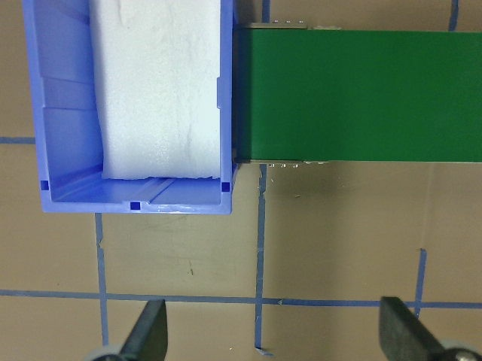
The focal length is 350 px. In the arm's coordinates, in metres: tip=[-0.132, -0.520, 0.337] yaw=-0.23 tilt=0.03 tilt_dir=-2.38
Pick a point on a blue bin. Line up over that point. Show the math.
Blue bin: at (72, 184)
Spot straight below the gripper: (257, 188)
Gap right in the picture ≈ -0.216 m
Gap up in the picture ≈ 0.023 m
Picture right, in the arm's axes = (cos(yaw), sin(yaw)) = (cos(-0.23), sin(-0.23)) = (0.974, -0.228)
Picture up, in the arm's axes = (-sin(yaw), cos(yaw)) = (0.228, 0.974)
Move = gap right × picture right + gap up × picture up = -0.216 × (0.974, -0.228) + 0.023 × (0.228, 0.974) = (-0.205, 0.072) m
Goal = tip + move = (-0.132, -0.520) + (-0.205, 0.072) = (-0.337, -0.448) m
Distance to move = √((-0.205)² + 0.072²) = 0.217 m
Lined up before moving (within 0.02 m)? 0.217 ≥ 0.02, so no
